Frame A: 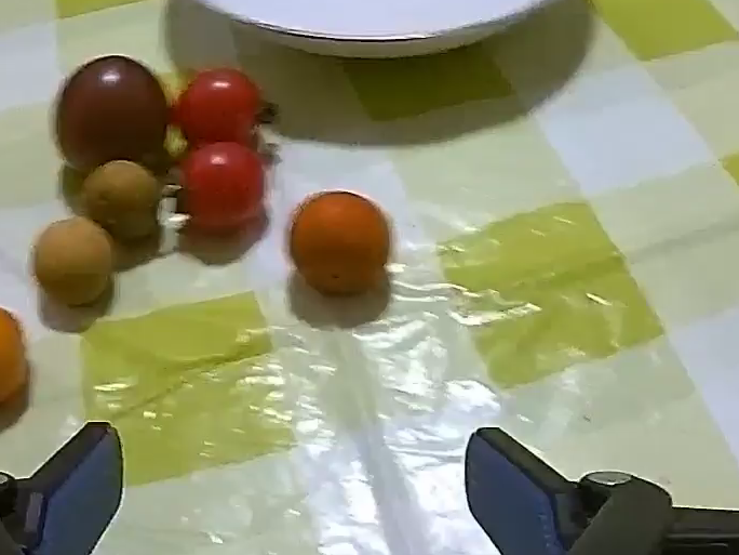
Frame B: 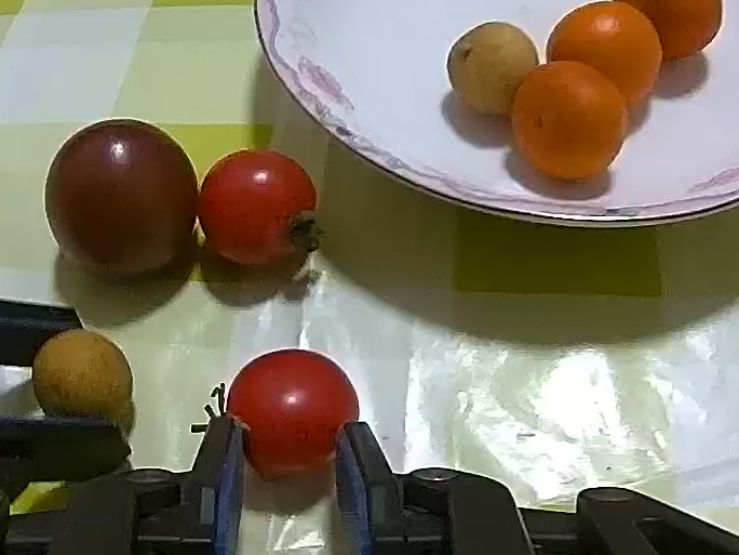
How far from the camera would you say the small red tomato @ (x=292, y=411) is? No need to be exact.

About 15 cm

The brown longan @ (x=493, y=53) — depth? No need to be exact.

About 20 cm

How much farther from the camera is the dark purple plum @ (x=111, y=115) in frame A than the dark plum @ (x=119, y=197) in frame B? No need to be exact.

6 cm

